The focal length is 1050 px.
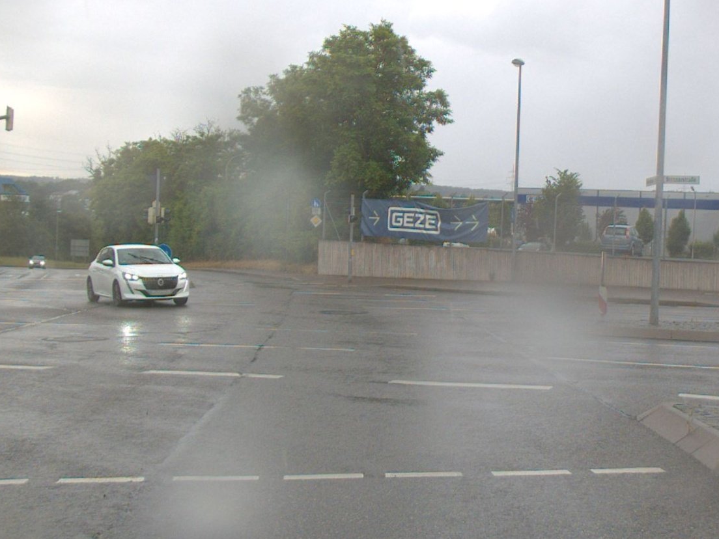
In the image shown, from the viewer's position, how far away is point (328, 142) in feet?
165

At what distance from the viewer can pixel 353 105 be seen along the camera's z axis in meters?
47.5

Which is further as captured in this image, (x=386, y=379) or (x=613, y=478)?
(x=386, y=379)

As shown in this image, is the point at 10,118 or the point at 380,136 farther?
the point at 380,136

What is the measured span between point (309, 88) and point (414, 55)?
204 inches

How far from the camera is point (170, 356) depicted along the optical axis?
1446cm

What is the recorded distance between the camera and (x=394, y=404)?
9968 mm

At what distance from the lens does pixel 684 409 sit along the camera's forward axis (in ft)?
28.7

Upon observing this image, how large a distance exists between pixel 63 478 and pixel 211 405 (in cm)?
313

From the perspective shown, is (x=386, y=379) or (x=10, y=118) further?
(x=10, y=118)

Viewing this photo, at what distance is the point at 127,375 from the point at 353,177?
1419 inches

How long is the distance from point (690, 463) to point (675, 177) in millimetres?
13024

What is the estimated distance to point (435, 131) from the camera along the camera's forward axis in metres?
51.6

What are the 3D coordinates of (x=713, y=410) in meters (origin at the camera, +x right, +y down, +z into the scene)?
(3.01, 1.15, 8.81)

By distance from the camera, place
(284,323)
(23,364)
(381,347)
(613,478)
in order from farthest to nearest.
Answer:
(284,323) > (381,347) > (23,364) > (613,478)

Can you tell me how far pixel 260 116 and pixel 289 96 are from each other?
24.0ft

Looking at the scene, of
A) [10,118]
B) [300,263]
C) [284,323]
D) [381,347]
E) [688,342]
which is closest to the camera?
[381,347]

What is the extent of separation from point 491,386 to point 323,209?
120ft

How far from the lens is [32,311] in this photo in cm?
2410

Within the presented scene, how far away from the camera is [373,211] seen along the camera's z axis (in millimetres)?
44894

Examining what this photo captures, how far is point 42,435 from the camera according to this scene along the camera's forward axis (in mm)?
8384

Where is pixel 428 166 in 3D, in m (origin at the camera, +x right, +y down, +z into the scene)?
(3.46, -4.92, 52.40)

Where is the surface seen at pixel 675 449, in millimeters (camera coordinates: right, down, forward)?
(2337, 1272, 7672)
